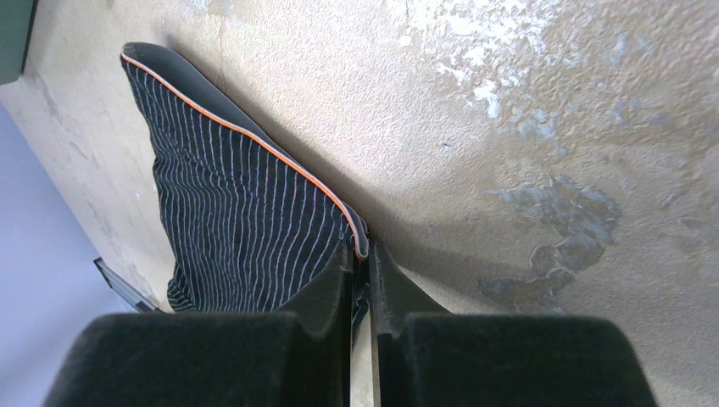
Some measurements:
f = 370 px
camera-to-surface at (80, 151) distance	38.9 centimetres
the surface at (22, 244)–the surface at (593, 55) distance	83.6 centimetres
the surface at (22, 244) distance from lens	61.7 centimetres
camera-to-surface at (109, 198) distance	40.8 centimetres
